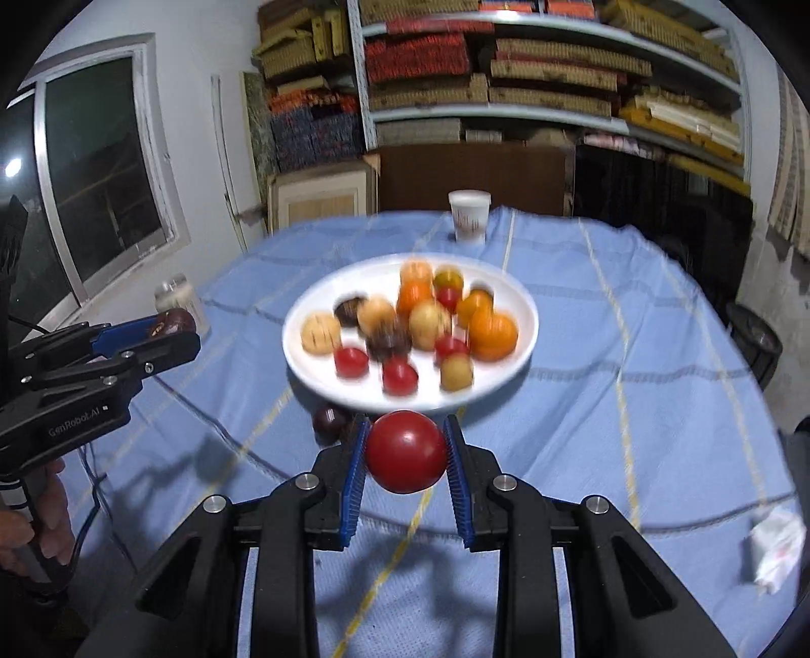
> Would pushing the tan round fruit located at (x=322, y=327) to the left, as seen from the camera, move it toward the paper cup?
no
> To pan the camera from the tan round fruit located at (x=322, y=327) toward the paper cup, which way should it not turn, left or right?
left
> Would the red tomato located at (x=406, y=451) need a longer hook than the paper cup to pull it in to the camera?
no
> Pulled directly away from the camera, would the paper cup lead the way ahead of the tan round fruit located at (x=322, y=327)?
yes
> Which way, right or left, should you tell someone standing in front of the camera and facing it to turn so the blue checked cloth located at (x=637, y=403) is straight ahead?
left
> If the red tomato located at (x=406, y=451) and the tan round fruit located at (x=322, y=327) were slid sideways until both sat on one line of sight from the camera, which would be hidden behind the other, the tan round fruit located at (x=322, y=327) or the red tomato located at (x=406, y=451)?
the tan round fruit
